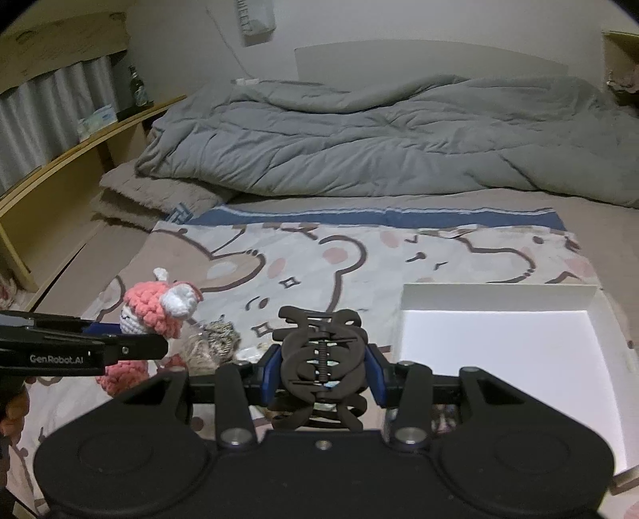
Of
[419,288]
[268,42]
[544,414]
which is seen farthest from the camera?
[268,42]

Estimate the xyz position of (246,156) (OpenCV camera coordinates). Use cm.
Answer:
(-21.0, -31.8, 72.2)

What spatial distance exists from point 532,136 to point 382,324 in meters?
0.720

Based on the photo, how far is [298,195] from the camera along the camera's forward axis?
30.48 inches

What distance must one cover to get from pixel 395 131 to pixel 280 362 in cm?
83.4

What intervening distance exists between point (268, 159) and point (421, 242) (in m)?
0.458

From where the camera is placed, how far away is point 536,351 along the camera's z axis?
31.1 centimetres

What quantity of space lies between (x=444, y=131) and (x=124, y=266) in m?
0.921

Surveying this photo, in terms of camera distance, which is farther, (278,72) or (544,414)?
(278,72)

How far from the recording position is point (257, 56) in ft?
3.226

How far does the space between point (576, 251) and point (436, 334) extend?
359mm

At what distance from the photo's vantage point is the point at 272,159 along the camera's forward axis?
73.2 centimetres

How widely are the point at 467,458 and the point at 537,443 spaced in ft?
0.058

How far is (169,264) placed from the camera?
1.939ft

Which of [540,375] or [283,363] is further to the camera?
[540,375]

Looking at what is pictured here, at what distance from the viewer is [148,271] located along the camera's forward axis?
0.574 m

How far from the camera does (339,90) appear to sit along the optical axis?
98.7 centimetres

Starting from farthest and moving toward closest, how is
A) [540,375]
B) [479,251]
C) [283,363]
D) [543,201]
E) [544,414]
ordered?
[543,201], [479,251], [540,375], [283,363], [544,414]

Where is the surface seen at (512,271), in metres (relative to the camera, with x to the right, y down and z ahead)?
(0.311, -0.009, 0.429)

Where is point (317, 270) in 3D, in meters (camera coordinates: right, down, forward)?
(-0.015, -0.011, 0.505)

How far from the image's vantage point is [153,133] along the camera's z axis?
698 mm

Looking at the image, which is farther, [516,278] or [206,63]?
[206,63]

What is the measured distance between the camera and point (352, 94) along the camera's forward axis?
910 millimetres
